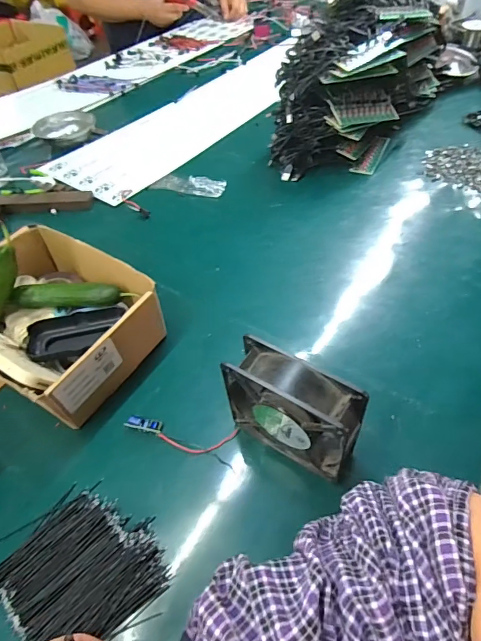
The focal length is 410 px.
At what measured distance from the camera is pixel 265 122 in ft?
2.92

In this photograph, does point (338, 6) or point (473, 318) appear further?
point (338, 6)

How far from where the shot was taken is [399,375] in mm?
457

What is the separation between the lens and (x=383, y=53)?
26.37 inches

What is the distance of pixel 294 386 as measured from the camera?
1.100ft

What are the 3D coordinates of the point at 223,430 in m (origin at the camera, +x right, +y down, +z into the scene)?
(-0.017, 0.116, 0.439)

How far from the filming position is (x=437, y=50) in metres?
0.84

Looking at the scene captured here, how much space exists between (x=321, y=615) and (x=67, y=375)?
29.8 centimetres

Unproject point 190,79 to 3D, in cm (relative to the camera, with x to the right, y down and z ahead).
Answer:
(-12.9, -62.1, 107.1)

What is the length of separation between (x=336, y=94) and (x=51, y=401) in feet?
2.09

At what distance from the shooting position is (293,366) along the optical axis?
35.1 centimetres

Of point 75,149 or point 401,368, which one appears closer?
point 401,368

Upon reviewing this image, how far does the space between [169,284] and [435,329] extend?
0.35m

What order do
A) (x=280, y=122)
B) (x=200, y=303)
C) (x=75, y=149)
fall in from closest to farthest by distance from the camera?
(x=200, y=303) → (x=280, y=122) → (x=75, y=149)

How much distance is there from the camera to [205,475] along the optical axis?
0.41 m

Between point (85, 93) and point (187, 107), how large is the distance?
0.874ft

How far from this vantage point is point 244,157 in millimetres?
797

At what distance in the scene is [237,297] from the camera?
0.55 m

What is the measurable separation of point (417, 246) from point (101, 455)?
50.5 cm

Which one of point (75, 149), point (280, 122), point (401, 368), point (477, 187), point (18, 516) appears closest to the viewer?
point (18, 516)

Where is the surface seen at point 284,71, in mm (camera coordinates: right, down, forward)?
(78, -434, 717)

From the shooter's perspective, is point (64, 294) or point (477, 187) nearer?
point (64, 294)

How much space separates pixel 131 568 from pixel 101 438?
135mm
